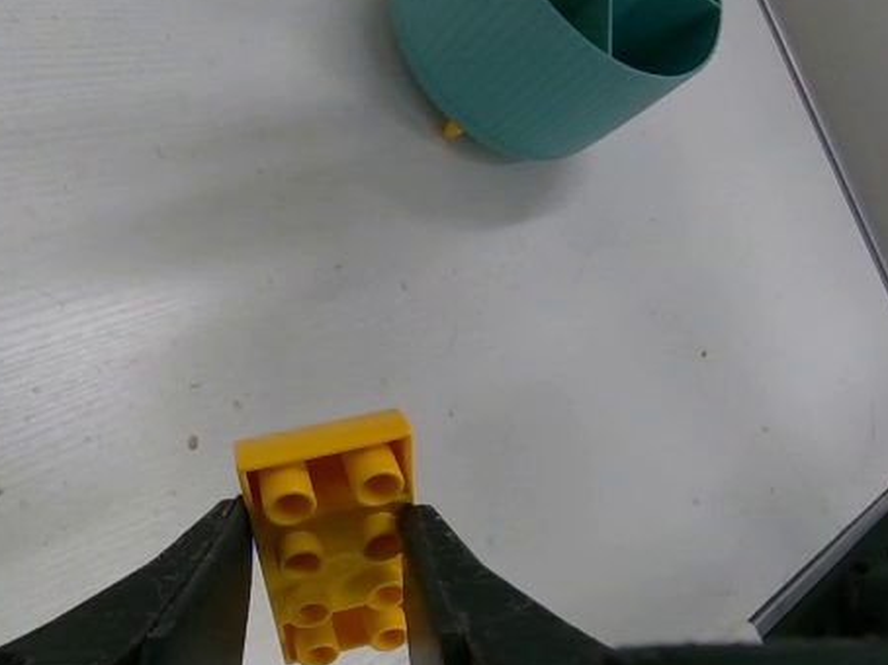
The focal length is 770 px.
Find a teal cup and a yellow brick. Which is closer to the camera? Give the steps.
Teal cup: at (544, 53), depth ≈ 32.2 cm
Yellow brick: at (329, 474), depth ≈ 14.7 cm
Depths: 14.7 < 32.2
Closer: yellow brick
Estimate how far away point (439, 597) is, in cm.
9.5
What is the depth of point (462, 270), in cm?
38.1
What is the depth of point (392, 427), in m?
0.14
